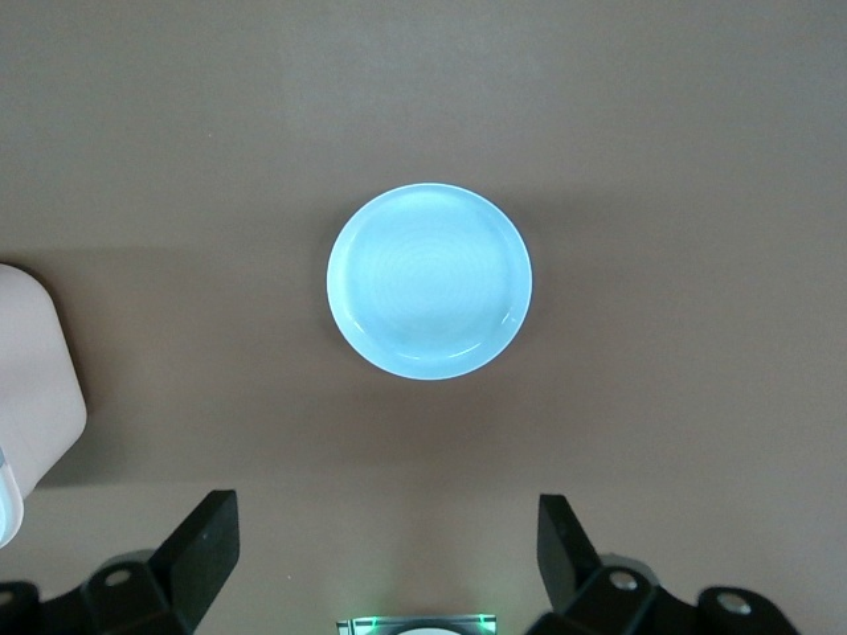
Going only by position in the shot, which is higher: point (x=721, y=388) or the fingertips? point (x=721, y=388)
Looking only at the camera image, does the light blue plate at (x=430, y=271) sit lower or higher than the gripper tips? higher
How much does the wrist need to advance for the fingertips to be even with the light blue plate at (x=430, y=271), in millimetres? 318
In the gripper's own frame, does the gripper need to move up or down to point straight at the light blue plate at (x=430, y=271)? up
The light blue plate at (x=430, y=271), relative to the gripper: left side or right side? right
